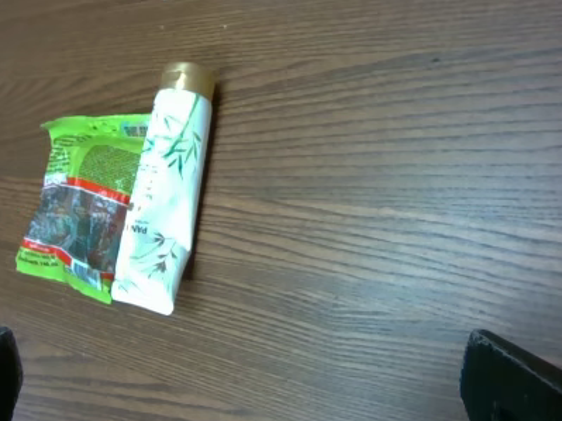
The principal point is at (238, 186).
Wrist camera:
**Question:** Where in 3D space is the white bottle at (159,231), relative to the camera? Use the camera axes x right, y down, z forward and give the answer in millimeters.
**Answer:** (-63, 37, 369)

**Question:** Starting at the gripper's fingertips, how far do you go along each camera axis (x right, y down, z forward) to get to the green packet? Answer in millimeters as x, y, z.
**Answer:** (-154, 17, 325)

